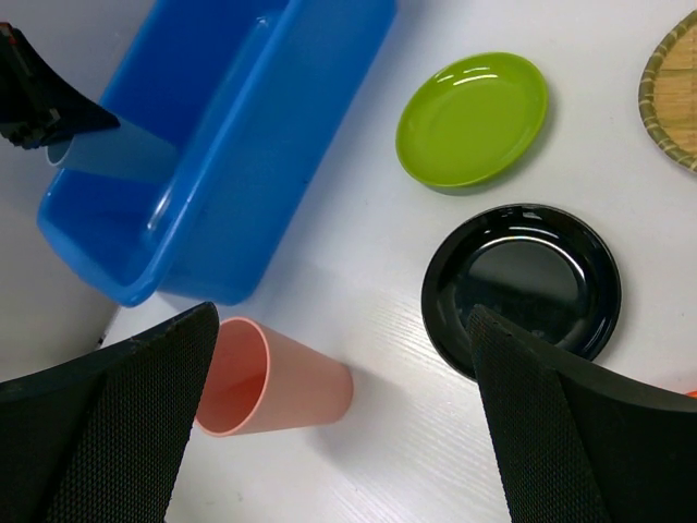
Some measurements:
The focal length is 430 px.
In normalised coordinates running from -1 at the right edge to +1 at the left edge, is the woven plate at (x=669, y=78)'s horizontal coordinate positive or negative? negative
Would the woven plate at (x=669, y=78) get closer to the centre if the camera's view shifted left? no
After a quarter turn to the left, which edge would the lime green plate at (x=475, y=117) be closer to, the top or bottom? top
